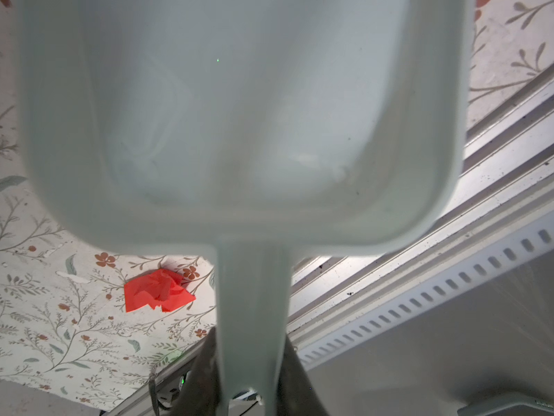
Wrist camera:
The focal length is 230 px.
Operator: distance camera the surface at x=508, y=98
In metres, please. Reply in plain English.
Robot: Somewhere near 0.148 m.
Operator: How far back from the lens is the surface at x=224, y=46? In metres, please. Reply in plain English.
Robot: 0.094 m from the camera.
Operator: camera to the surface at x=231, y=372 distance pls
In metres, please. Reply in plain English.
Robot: Roughly 0.072 m from the viewpoint.
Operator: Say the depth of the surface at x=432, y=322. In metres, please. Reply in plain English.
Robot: Close to 0.259 m.
